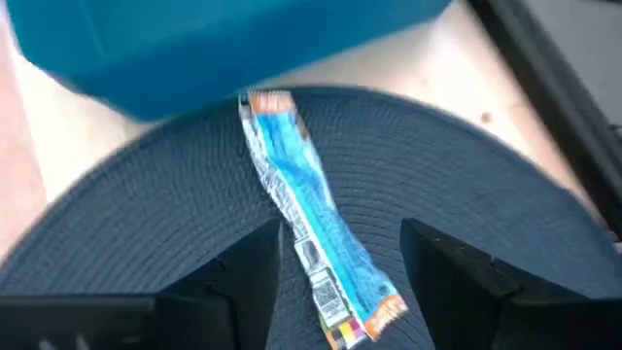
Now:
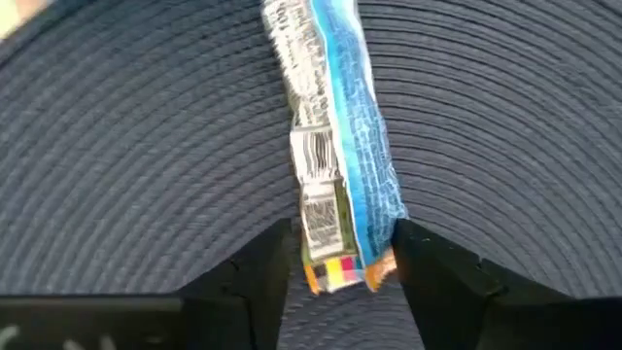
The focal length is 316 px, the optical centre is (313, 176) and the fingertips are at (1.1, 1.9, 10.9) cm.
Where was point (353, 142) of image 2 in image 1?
[328, 241]
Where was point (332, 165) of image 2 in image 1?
[321, 259]
